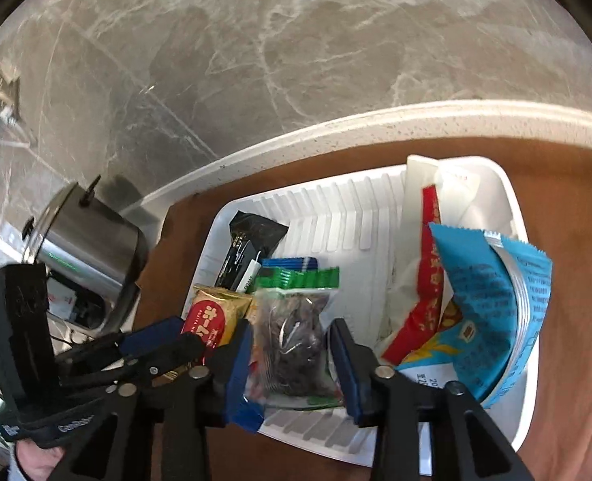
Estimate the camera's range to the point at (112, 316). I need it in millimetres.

approximately 314 millimetres

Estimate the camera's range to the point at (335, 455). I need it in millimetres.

approximately 96 millimetres

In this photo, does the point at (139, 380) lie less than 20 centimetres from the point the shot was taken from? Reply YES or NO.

YES

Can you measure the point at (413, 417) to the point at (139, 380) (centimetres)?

approximately 13.4 centimetres

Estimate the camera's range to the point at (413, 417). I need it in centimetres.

approximately 5.0 centimetres

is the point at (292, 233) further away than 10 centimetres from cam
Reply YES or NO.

YES

